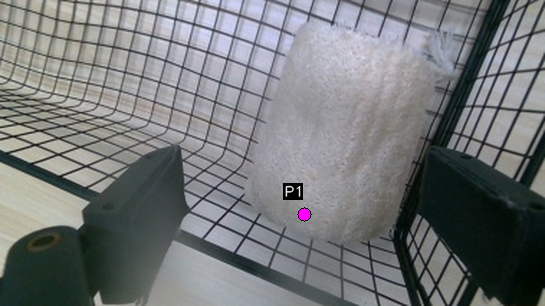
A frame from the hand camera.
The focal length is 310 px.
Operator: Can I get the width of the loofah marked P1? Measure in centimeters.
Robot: 6.2 centimetres
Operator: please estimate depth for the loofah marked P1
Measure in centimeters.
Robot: 11.3 centimetres
